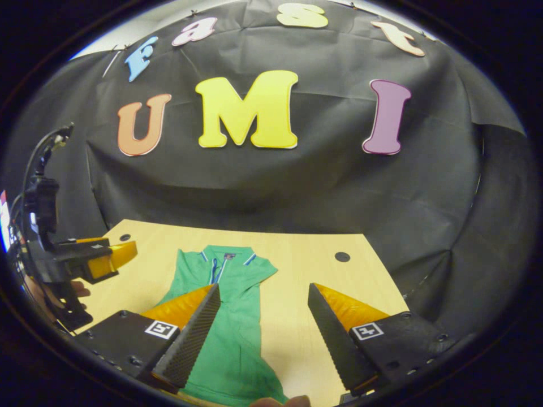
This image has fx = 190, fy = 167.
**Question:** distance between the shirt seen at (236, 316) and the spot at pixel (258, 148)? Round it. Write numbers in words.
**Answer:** Fifty-five centimetres

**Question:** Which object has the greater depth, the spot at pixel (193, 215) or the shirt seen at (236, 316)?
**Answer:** The spot at pixel (193, 215)

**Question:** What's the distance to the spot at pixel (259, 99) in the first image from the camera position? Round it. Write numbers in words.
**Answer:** Forty-nine centimetres

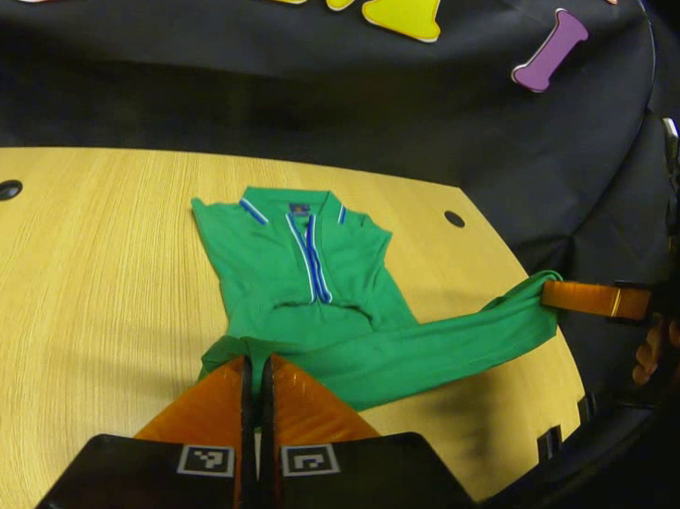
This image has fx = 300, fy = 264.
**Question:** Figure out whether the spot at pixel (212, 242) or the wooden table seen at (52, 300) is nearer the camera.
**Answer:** The wooden table seen at (52, 300)

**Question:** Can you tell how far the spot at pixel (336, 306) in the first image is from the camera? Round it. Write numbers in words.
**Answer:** Ten centimetres

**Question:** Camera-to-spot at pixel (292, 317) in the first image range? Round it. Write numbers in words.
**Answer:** Thirty-three centimetres

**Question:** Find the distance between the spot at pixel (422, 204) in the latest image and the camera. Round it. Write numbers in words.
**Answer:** Fifty-seven centimetres

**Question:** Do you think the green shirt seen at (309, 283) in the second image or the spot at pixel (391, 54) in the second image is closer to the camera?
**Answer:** The green shirt seen at (309, 283) in the second image

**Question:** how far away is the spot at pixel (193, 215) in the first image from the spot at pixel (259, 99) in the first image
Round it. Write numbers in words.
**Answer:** Fifty-seven centimetres

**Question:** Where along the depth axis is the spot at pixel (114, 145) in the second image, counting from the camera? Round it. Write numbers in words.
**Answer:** Thirty-six centimetres

